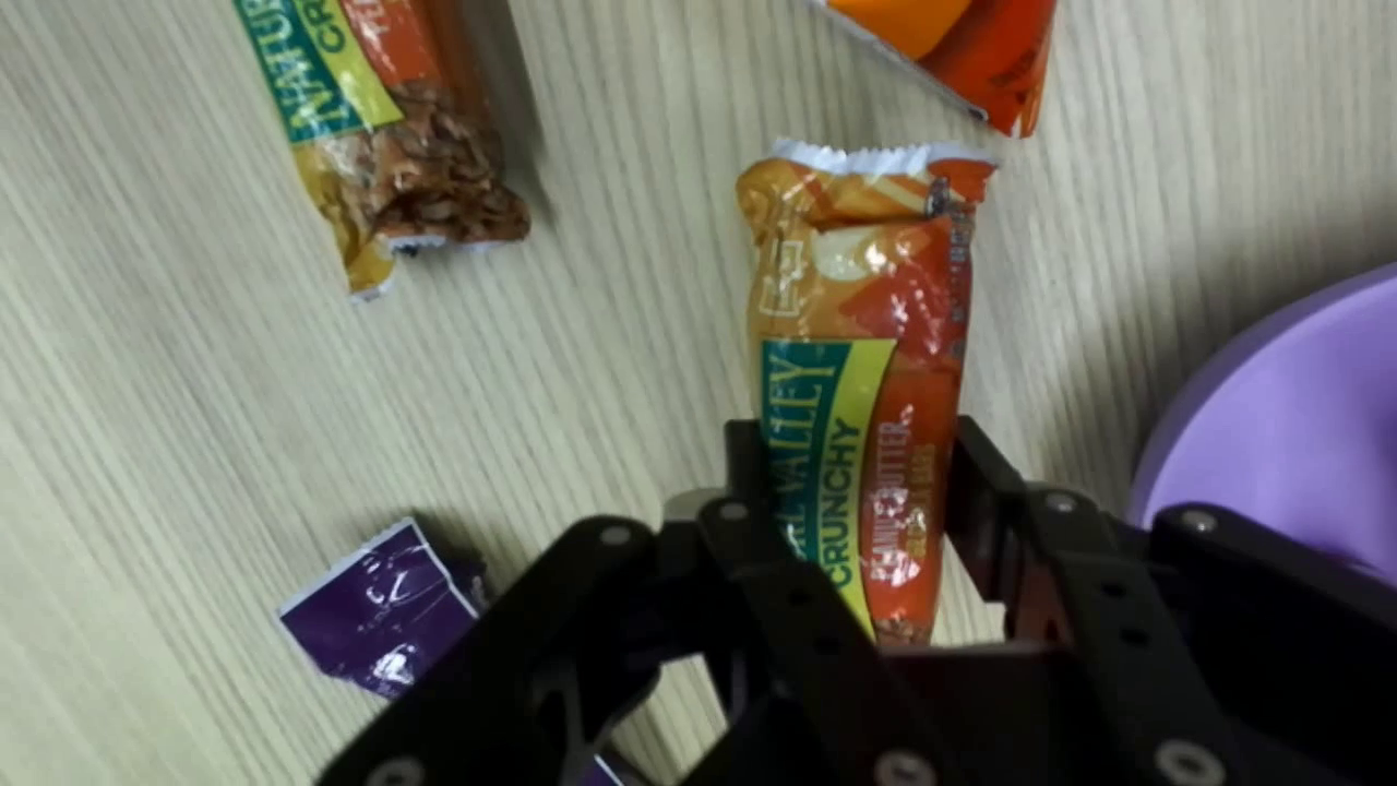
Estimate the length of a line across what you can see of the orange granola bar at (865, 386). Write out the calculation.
True span ≈ 3.9 cm
Edge pixels: (755, 372), (958, 398)
Span in pixels = √((958 − 755)² + (398 − 372)²) = 205 px
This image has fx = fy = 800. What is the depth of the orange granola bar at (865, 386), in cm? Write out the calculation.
Depth = focal length × true span ÷ span in pixels = 800 × 3.9 ÷ 205 = 15.2 cm
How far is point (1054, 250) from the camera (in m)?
0.19
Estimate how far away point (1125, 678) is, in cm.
8.3
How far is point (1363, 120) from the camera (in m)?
0.18
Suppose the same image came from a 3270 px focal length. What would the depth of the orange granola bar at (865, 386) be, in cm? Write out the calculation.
Depth = focal length × true span ÷ span in pixels = 3270 × 3.9 ÷ 205 = 62.2 cm
